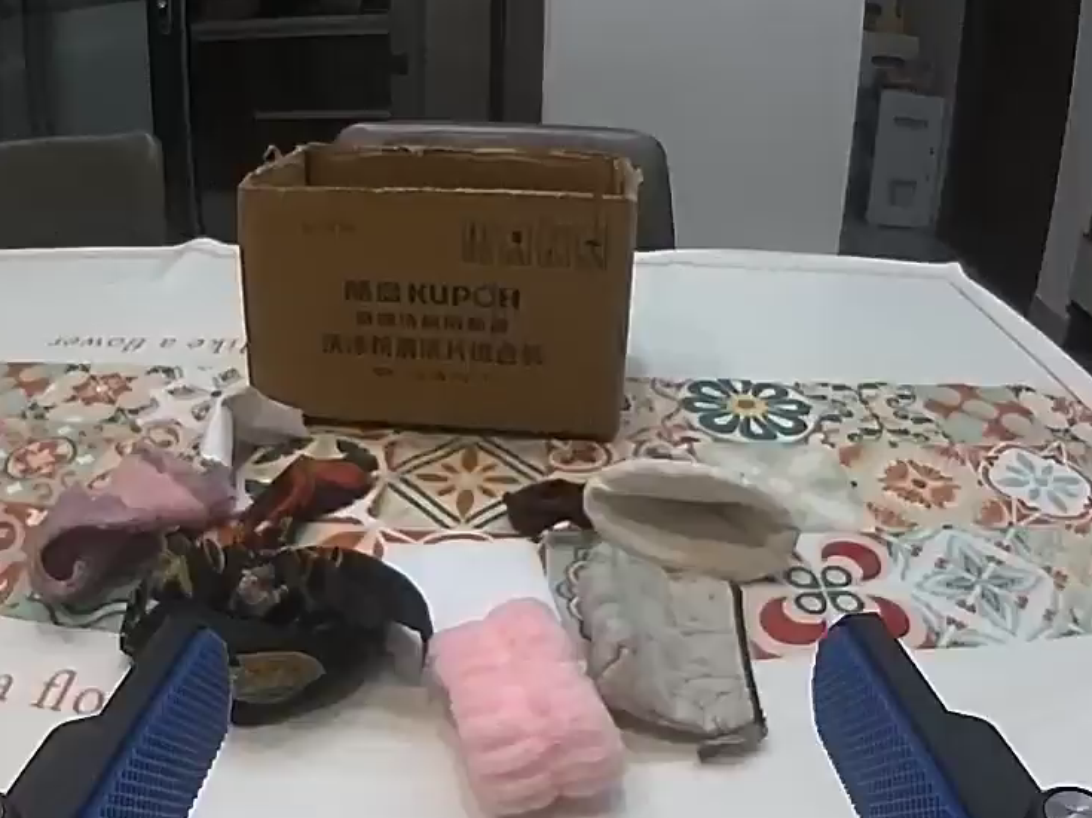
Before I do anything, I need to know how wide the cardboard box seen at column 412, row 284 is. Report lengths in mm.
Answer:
231 millimetres
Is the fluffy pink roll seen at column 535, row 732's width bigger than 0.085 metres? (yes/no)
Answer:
no
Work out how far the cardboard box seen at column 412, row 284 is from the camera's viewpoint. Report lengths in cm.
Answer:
52.9 centimetres
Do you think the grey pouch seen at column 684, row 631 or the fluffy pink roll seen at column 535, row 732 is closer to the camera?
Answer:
the fluffy pink roll
